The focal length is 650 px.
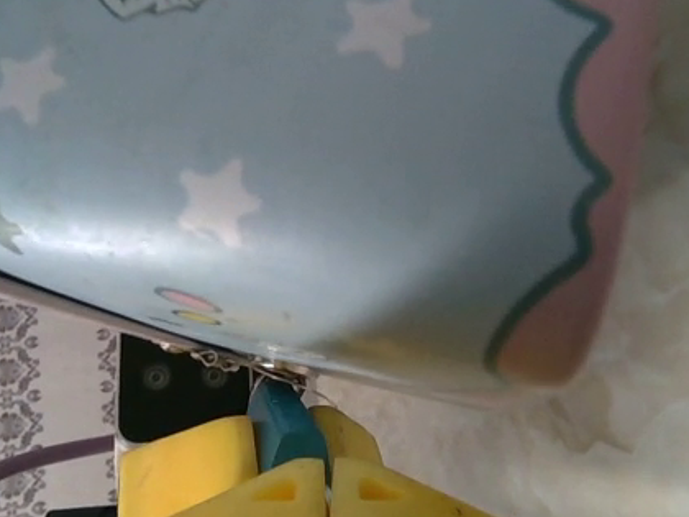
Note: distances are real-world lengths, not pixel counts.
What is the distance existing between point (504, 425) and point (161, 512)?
0.198m

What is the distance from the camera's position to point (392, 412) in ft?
1.458

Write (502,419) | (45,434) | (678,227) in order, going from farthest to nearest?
(45,434)
(502,419)
(678,227)

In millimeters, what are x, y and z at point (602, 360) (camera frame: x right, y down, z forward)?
(83, 33, 209)

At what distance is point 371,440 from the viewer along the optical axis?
0.456 feet

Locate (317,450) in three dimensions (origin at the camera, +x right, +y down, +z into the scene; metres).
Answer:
(-0.005, 0.032, 0.108)

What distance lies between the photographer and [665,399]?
18.3 centimetres

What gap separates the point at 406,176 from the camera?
0.062m

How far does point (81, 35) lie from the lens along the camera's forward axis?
0.068 meters

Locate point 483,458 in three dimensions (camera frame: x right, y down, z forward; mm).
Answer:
(65, 94, 307)

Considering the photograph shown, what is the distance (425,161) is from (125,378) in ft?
0.521

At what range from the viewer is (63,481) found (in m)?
0.698

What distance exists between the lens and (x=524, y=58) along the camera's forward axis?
62 mm

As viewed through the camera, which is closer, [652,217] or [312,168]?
[312,168]

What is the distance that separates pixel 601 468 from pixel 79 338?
2.130 feet

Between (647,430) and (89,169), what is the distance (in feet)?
0.592

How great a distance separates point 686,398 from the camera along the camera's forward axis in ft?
0.574

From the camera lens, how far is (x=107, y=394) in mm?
728

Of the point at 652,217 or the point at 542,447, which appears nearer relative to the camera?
the point at 652,217

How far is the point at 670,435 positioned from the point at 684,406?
0.012 m

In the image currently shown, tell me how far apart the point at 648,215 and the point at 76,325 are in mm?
687

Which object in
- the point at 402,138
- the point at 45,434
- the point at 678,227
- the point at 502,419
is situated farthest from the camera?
the point at 45,434

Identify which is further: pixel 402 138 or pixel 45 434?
pixel 45 434
